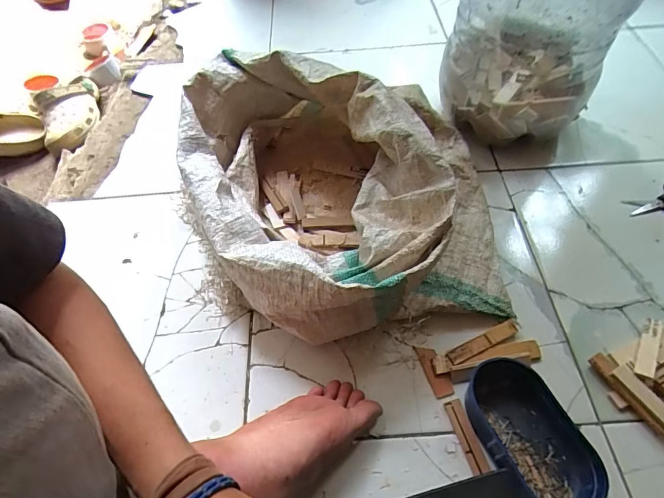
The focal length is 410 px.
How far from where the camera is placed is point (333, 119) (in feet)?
2.403

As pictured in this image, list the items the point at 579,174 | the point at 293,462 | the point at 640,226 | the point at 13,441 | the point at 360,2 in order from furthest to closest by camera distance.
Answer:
1. the point at 360,2
2. the point at 579,174
3. the point at 640,226
4. the point at 293,462
5. the point at 13,441

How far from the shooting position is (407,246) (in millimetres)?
462

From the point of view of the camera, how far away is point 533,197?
65.0 centimetres

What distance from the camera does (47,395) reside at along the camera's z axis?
0.163 metres

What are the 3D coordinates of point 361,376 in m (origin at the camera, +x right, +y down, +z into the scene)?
(0.036, 0.155, 0.505)

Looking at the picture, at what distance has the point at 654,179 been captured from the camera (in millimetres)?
649

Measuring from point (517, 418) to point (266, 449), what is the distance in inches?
10.91

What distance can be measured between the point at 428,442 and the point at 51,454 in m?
0.391

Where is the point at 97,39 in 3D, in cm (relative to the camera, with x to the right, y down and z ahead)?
(-58.2, -52.1, 102.9)

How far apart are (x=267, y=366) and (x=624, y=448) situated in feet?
1.334

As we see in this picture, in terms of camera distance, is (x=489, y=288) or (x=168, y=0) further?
(x=168, y=0)

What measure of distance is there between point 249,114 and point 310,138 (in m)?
0.133

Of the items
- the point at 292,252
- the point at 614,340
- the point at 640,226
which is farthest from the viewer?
the point at 640,226

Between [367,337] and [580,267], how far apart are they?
1.034 feet

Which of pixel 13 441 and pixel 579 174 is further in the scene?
pixel 579 174

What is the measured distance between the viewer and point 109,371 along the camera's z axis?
277 millimetres

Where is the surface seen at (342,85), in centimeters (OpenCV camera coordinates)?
(1.5, -22.9, 58.2)

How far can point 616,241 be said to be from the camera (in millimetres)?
601

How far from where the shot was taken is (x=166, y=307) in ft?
1.882

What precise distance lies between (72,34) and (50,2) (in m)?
0.117

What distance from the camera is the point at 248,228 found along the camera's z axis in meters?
0.518

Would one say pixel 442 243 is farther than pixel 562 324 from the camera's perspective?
No
